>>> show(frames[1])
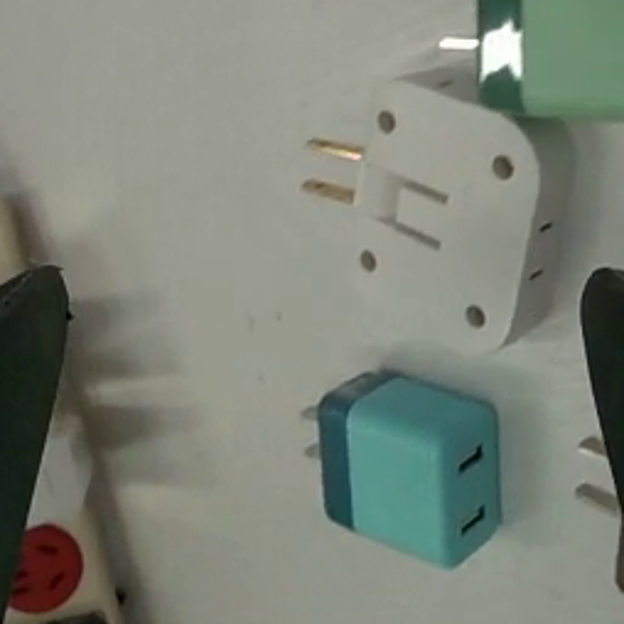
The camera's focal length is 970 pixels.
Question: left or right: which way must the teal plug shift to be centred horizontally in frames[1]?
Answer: left

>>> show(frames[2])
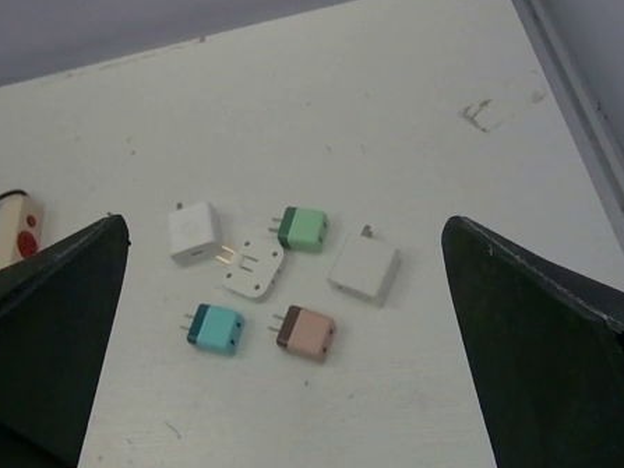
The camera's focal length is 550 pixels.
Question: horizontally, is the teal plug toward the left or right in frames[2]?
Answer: left

